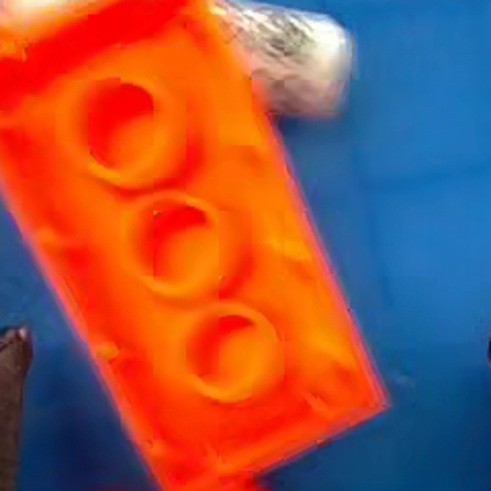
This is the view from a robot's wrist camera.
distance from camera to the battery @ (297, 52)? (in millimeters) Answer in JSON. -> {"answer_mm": 120}
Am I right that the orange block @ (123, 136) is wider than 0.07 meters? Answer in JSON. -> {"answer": false}
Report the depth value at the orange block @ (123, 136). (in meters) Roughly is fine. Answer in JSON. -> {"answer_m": 0.10}
